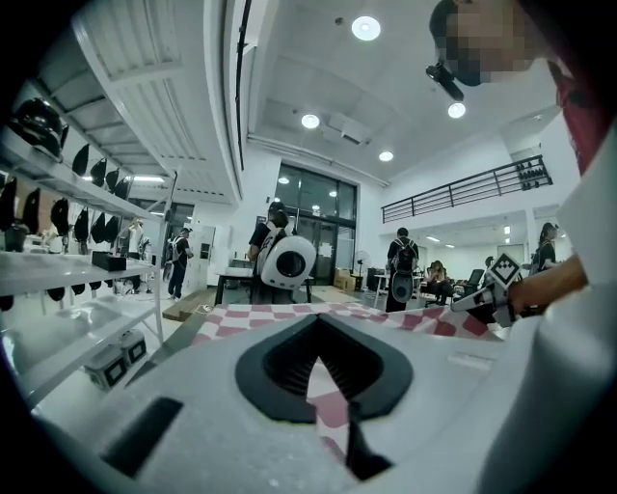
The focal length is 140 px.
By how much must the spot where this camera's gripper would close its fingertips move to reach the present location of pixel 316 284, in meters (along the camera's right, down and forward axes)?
(0.148, 1.403, 5.162)

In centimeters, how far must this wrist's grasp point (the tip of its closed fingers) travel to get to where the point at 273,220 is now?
122.8

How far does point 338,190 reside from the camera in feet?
19.978

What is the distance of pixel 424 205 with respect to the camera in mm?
4466

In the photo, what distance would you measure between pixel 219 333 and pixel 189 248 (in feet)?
11.214

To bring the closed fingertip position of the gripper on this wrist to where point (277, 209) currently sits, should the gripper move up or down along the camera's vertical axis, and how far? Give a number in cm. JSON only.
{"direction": "up", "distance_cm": 37.4}

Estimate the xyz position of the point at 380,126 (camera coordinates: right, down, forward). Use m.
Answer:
(2.361, -4.118, 3.977)

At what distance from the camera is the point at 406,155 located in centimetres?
483.5

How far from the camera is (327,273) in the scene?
5.490 meters

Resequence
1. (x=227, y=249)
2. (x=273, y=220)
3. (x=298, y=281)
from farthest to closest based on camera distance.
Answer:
(x=227, y=249)
(x=273, y=220)
(x=298, y=281)

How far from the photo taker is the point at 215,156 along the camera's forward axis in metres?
1.886

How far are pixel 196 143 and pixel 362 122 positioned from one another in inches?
194.41

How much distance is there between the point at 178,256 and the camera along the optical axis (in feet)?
8.009

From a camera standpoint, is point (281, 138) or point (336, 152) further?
point (336, 152)

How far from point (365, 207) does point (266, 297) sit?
237.87 inches

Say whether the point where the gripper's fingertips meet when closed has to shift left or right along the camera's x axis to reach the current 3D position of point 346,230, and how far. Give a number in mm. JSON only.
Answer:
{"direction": "right", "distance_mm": 1435}

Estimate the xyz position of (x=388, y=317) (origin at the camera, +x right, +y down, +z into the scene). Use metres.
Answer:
(0.306, 0.293, 0.508)

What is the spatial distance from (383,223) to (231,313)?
273.18 inches

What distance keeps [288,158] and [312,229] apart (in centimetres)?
283.6

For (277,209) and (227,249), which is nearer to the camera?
(277,209)

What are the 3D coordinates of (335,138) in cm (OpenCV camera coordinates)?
(80.1, -380.0, 448.7)

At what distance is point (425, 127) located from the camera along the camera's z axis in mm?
3385

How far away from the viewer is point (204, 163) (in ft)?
7.578

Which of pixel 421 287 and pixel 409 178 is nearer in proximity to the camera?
pixel 421 287

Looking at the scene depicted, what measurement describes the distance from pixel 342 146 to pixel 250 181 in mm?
3749

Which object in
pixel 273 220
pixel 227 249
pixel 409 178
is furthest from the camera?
pixel 409 178

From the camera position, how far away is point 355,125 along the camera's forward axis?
380.0cm
